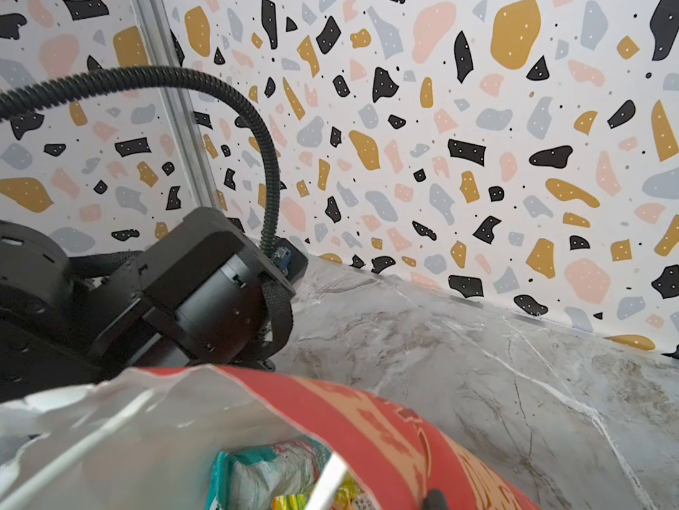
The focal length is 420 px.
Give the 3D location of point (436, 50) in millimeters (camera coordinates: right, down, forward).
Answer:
(120, -233, 507)

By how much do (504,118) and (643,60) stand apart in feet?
0.505

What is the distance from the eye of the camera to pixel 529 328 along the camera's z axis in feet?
1.719

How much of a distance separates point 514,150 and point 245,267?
38.3cm

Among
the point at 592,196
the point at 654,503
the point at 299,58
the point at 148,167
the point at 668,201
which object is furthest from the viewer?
the point at 148,167

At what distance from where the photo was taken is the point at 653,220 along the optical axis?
1.390 ft

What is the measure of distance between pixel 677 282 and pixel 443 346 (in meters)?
0.291

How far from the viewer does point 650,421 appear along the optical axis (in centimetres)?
37.7

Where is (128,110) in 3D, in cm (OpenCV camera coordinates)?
(-32.7, -21.6, 76.6)

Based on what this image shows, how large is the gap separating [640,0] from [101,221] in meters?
0.795

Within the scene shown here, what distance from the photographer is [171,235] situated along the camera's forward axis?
0.258 m

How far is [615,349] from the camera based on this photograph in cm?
46.5

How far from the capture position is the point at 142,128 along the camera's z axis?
0.788 m

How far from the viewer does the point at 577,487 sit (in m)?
0.339

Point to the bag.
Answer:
[473, 467]

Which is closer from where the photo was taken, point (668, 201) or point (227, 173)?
point (668, 201)

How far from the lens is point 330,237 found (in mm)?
753

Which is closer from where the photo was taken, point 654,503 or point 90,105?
point 654,503
